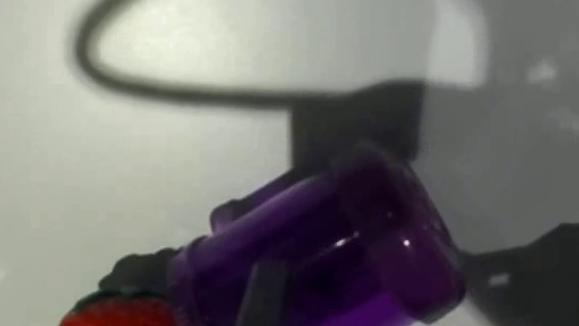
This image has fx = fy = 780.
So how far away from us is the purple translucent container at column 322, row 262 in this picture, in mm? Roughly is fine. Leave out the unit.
170
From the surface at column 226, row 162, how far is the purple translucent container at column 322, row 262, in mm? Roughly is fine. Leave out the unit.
49
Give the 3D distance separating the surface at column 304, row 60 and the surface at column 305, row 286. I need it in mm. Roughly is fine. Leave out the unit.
59
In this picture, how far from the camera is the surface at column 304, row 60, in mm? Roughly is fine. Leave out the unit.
197
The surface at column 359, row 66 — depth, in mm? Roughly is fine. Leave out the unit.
196
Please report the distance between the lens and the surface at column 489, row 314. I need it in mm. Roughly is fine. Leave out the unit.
214
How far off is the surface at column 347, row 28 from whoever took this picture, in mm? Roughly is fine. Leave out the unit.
193
